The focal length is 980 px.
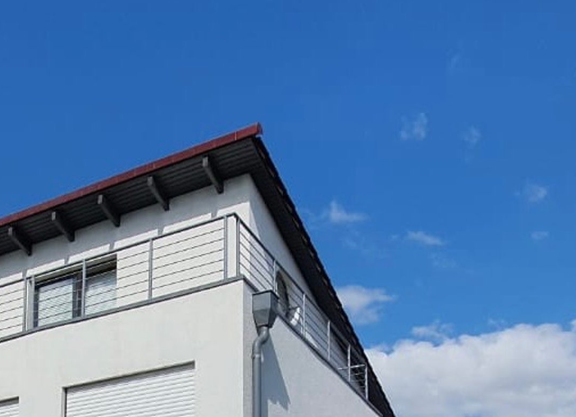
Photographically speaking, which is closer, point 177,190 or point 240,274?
point 240,274

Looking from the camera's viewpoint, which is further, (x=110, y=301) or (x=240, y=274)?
(x=110, y=301)

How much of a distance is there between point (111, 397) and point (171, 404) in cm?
94

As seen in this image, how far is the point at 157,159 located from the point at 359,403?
16.9 feet

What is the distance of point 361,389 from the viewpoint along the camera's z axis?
18.5 metres

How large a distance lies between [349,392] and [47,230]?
5.72 metres

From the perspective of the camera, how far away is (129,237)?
15.8 m

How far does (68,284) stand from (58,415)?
4033 mm

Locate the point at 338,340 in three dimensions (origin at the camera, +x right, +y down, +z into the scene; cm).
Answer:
(95, 249, 1858)

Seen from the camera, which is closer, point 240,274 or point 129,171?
point 240,274

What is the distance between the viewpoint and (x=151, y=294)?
13.5m

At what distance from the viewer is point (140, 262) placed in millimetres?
14942

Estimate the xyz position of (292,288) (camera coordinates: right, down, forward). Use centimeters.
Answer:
(8, 134, 1654)

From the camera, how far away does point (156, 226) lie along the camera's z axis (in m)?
15.6

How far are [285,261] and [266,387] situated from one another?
5146mm

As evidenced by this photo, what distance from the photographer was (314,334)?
16.2 metres

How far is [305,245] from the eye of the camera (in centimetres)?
1696

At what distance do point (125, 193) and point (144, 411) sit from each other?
4.84m

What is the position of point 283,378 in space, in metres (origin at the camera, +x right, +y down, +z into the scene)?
(-0.06, 2.13, 12.30)

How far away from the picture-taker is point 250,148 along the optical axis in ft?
47.5

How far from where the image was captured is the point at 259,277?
13.9 m
